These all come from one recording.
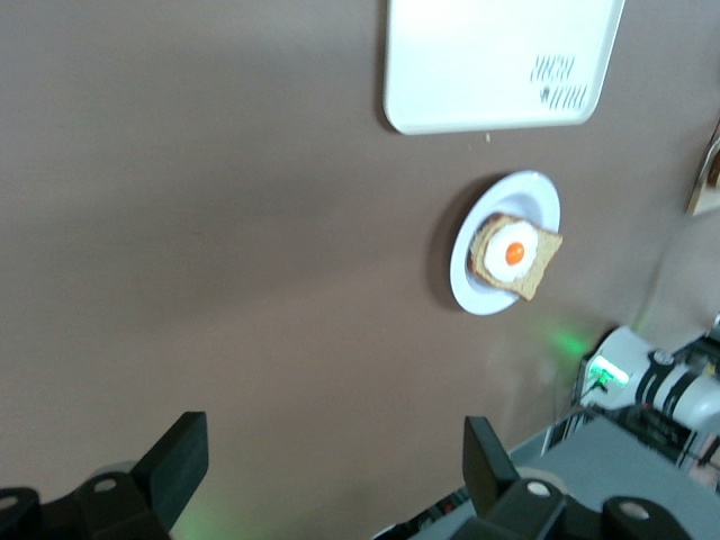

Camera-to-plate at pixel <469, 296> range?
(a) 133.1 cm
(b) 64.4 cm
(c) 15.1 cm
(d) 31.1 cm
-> (b) 64.4 cm
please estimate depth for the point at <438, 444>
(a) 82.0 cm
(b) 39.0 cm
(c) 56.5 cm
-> (a) 82.0 cm
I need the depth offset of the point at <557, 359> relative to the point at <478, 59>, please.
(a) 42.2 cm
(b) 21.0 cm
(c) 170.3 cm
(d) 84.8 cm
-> (a) 42.2 cm
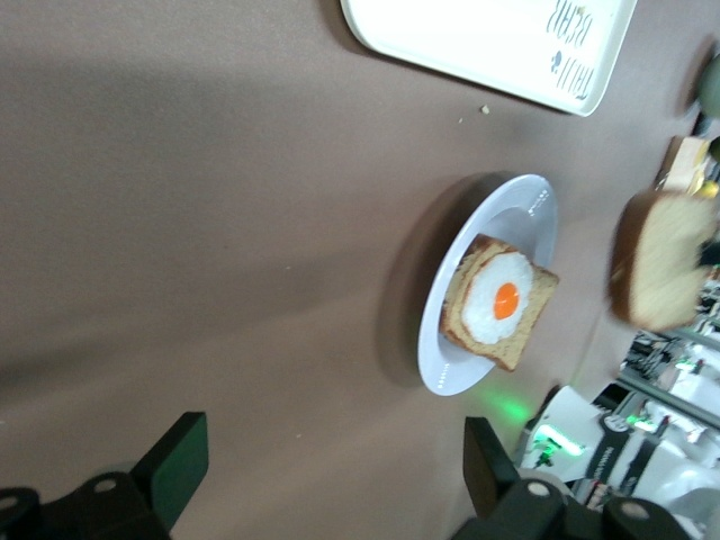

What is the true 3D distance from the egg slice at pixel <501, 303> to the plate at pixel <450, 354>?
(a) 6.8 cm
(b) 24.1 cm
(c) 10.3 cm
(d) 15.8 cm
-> (a) 6.8 cm
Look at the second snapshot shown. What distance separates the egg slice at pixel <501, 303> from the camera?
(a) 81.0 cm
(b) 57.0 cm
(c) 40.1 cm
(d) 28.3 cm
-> (c) 40.1 cm
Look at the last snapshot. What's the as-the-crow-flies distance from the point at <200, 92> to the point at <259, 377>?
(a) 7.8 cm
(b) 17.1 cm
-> (b) 17.1 cm
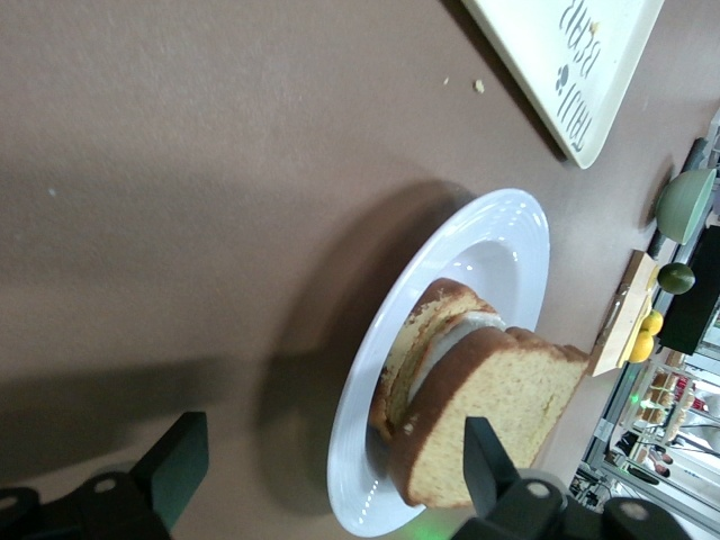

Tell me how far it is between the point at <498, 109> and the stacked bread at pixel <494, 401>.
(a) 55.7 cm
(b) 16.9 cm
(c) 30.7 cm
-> (b) 16.9 cm
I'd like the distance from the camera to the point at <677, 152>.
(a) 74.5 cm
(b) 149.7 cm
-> (a) 74.5 cm
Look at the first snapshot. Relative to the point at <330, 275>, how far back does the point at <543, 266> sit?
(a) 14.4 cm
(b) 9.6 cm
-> (a) 14.4 cm
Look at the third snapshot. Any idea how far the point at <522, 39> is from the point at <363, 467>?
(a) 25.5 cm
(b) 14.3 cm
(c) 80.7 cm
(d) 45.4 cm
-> (a) 25.5 cm
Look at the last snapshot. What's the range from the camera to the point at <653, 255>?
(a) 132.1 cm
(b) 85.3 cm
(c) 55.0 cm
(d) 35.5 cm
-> (b) 85.3 cm
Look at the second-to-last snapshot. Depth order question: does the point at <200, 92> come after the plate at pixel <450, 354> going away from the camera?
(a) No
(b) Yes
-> (a) No
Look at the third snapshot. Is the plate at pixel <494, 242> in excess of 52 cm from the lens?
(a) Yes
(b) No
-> (b) No
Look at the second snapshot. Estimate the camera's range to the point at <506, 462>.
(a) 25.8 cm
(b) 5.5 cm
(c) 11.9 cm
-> (c) 11.9 cm
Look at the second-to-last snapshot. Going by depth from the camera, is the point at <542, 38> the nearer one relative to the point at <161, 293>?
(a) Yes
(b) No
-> (b) No
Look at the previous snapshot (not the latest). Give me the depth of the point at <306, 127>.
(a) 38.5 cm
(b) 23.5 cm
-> (b) 23.5 cm
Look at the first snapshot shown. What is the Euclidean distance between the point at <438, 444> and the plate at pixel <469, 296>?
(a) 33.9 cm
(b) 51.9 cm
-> (a) 33.9 cm
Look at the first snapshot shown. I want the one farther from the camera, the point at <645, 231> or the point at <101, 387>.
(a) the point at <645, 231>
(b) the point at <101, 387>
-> (a) the point at <645, 231>
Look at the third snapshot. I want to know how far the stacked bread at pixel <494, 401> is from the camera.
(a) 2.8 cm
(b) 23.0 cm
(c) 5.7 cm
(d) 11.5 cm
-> (b) 23.0 cm
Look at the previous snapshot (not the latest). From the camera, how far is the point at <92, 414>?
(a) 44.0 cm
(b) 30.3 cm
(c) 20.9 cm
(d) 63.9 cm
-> (c) 20.9 cm
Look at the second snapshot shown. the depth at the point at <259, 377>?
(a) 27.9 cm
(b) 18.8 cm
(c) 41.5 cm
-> (a) 27.9 cm
